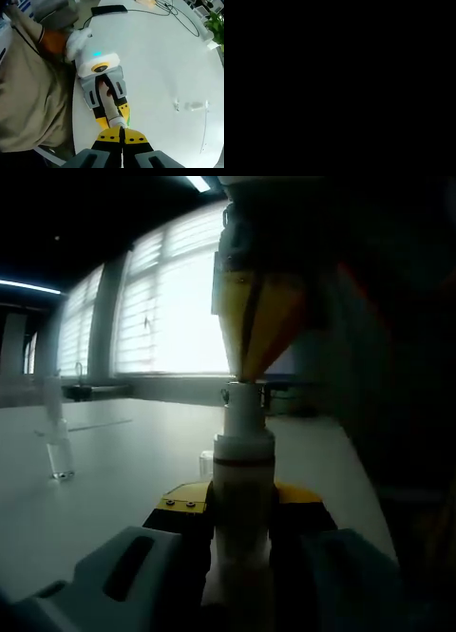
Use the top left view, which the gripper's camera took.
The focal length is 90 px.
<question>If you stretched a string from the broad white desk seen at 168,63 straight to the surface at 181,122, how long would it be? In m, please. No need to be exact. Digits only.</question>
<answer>0.23</answer>
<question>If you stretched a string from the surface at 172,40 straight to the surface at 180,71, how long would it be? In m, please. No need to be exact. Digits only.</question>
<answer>0.16</answer>
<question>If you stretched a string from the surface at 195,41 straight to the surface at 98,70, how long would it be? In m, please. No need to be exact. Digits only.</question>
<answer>0.67</answer>
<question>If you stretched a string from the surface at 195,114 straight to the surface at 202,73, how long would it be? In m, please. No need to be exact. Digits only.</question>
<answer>0.24</answer>
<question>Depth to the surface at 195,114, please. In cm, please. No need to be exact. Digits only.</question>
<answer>25</answer>
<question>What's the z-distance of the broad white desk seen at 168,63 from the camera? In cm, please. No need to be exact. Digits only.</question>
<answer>29</answer>
